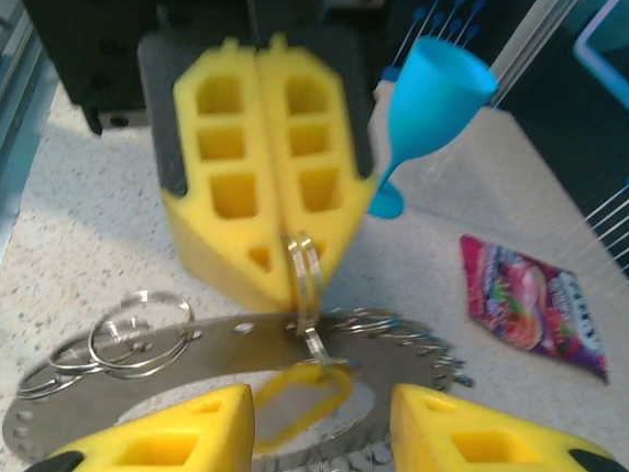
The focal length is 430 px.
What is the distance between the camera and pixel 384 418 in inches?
5.53

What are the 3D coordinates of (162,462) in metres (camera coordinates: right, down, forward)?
(-0.026, 0.039, 0.072)

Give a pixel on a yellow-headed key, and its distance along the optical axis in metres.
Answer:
[299,397], 0.116 metres

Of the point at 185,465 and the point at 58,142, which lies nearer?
the point at 185,465

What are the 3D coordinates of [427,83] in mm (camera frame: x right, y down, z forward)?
(95, -128, 363)

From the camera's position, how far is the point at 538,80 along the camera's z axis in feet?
2.47

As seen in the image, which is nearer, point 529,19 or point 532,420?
point 532,420

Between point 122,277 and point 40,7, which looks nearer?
point 40,7

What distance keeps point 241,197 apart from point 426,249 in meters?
0.39

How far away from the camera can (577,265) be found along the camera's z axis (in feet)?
1.81

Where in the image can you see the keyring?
[228, 348]

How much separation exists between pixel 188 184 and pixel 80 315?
9.81 inches

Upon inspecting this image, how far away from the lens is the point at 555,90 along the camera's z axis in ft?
2.35

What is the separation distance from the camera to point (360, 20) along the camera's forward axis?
0.438ft

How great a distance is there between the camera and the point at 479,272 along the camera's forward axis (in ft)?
1.45

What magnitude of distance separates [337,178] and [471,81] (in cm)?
35.5

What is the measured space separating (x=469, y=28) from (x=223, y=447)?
824 millimetres

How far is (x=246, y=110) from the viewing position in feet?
0.33

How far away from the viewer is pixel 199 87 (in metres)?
0.10
